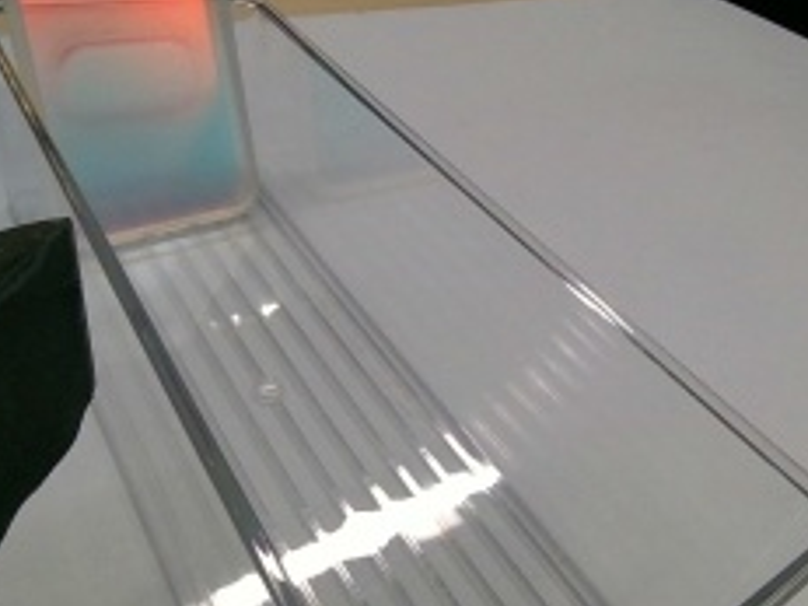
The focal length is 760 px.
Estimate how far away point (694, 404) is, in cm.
16.0
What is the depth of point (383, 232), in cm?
26.8
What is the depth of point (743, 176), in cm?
41.4
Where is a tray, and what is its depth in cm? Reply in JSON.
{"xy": [449, 481], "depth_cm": 21.8}
